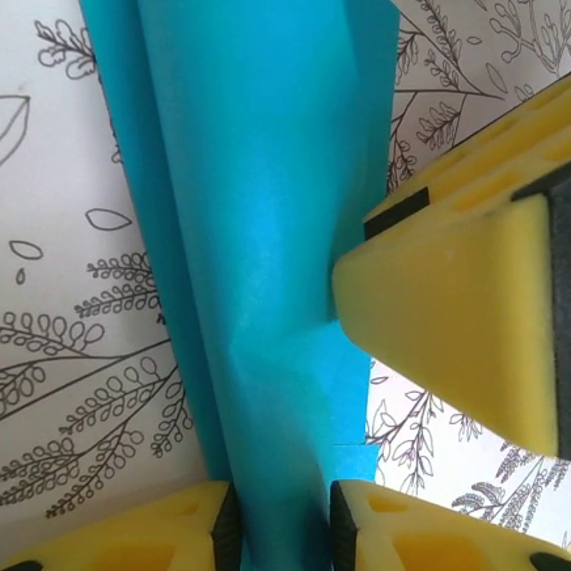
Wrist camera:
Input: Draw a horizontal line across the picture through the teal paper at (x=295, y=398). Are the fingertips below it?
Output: yes
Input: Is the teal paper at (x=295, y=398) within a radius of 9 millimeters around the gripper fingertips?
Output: no
